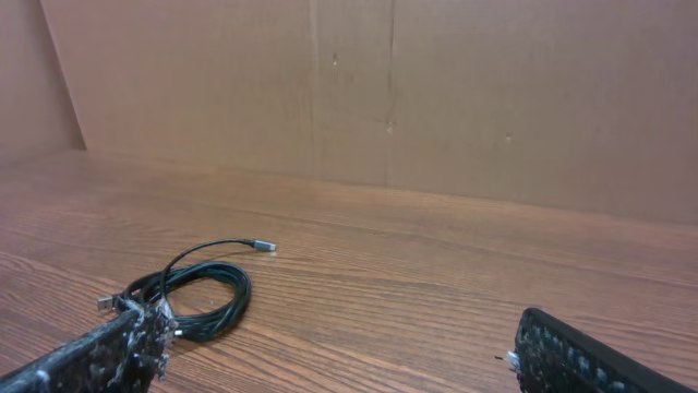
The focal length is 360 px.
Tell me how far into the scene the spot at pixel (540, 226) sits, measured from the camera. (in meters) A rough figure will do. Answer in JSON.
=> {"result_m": 0.51}
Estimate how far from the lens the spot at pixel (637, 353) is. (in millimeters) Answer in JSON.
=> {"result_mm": 309}
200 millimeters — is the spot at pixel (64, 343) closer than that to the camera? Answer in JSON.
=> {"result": false}
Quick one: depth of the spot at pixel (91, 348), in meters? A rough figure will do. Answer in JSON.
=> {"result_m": 0.07}
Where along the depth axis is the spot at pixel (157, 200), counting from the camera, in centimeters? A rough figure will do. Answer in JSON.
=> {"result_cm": 63}
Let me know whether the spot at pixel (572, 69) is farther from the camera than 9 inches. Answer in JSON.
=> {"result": true}
